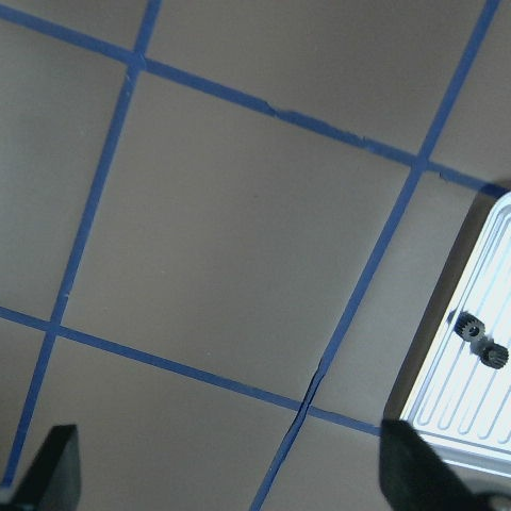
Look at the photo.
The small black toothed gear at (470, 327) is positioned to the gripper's right.
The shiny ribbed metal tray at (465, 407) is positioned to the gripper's right.
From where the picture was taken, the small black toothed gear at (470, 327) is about forty-two centimetres away.
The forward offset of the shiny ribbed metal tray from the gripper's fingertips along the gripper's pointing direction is twenty-eight centimetres.
